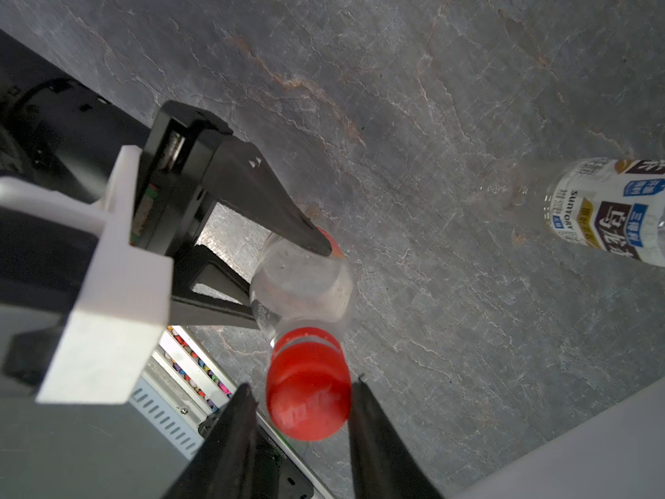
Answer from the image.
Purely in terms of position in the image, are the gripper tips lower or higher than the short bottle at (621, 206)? Lower.
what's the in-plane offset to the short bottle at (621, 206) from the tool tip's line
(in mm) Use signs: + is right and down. [+203, -27]
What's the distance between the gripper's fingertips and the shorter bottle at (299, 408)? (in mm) 8
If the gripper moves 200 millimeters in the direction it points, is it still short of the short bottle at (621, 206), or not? No.
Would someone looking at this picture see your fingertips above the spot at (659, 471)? Yes.
